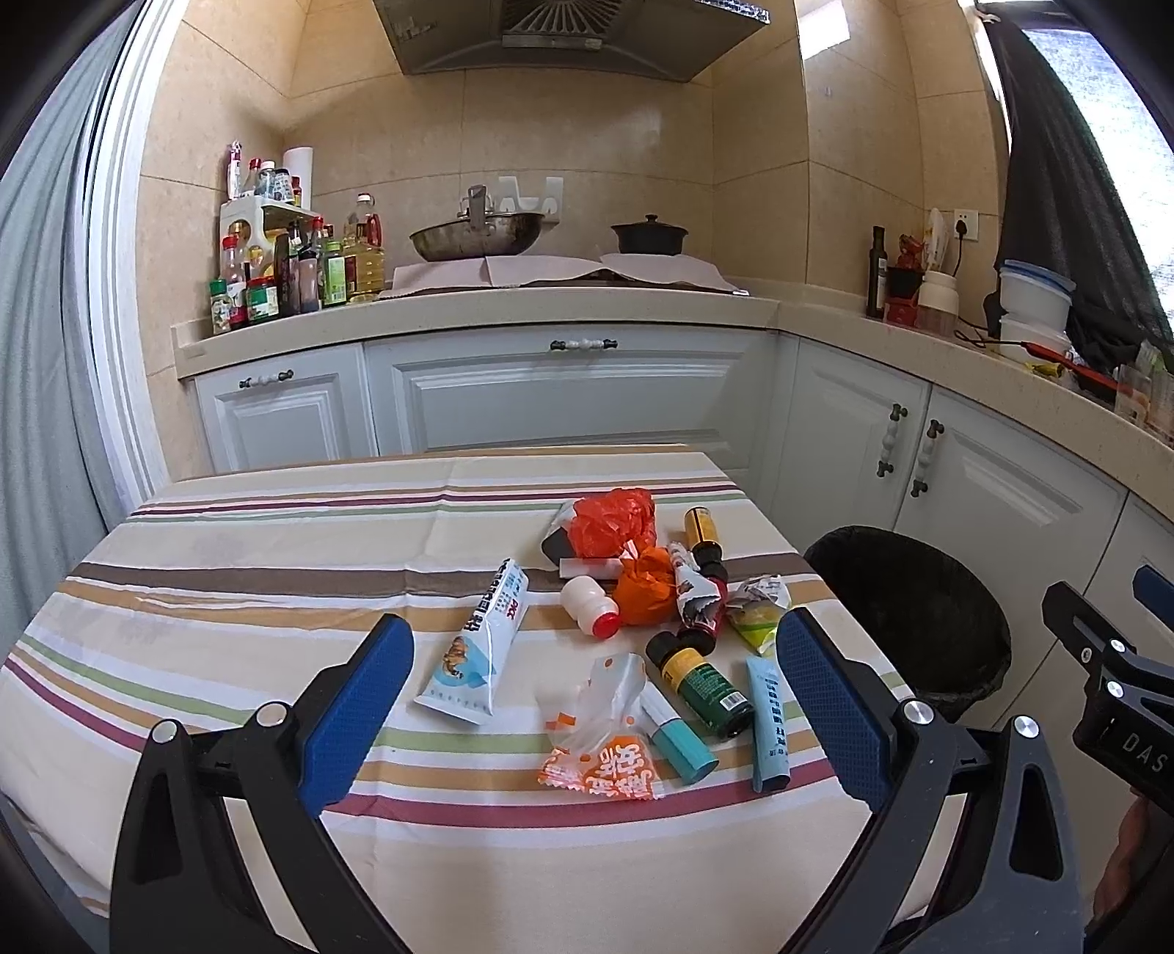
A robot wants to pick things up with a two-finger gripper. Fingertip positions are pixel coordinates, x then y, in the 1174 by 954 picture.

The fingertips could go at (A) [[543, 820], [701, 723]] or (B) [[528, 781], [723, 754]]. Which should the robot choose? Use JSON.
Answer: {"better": "B", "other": "slips"}

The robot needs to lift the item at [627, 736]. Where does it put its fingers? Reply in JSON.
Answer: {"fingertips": [[533, 802], [663, 688]]}

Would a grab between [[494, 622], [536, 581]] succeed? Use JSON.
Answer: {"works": false, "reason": "finger_hits_object"}

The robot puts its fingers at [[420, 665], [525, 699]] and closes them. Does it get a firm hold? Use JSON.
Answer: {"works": true}

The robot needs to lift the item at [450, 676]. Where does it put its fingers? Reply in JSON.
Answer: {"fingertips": [[445, 643], [531, 656]]}

